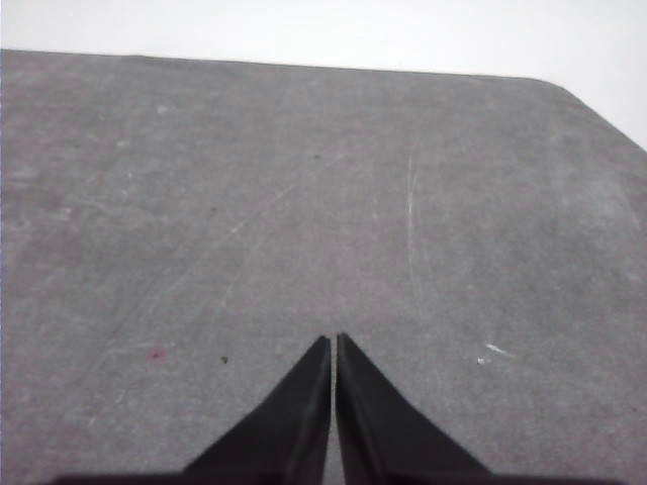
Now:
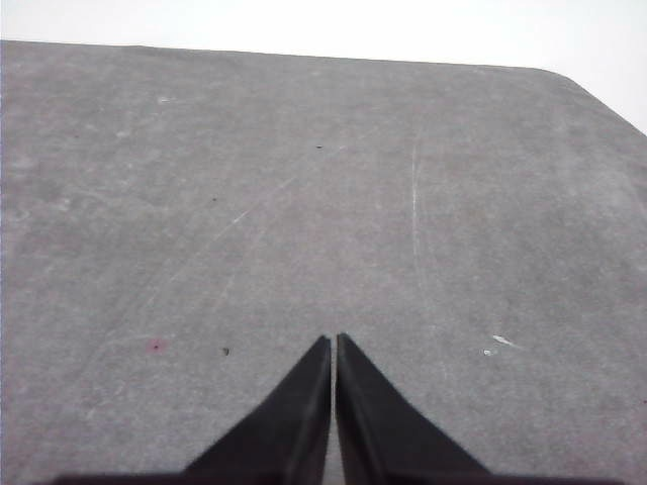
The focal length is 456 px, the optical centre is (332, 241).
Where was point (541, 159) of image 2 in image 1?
[535, 168]
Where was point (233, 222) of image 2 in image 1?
[231, 232]
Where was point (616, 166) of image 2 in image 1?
[608, 175]
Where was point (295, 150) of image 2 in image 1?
[293, 159]
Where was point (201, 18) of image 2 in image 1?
[201, 28]
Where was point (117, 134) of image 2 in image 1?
[118, 144]
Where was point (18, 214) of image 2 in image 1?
[19, 224]
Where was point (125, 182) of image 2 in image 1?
[125, 191]
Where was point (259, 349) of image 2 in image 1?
[257, 357]
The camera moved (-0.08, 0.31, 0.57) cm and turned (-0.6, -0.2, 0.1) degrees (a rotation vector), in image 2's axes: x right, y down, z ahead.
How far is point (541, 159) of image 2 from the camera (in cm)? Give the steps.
Match in image 1: (535, 168)
Lens distortion: small
With the camera's turn undone = (535, 168) rotated by (0.6, 0.2, -0.1) degrees = (537, 163)
Shift in x = 537 − 541 = -4 px, too small to triangulate
Depth ≈ 46.1 cm
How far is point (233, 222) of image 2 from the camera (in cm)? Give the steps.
Match in image 1: (231, 232)
Lens distortion: small
With the camera's turn undone = (231, 232) rotated by (0.6, 0.2, -0.1) degrees = (233, 227)
Shift in y = 227 − 222 = 5 px, too small to triangulate
Depth ≈ 34.0 cm
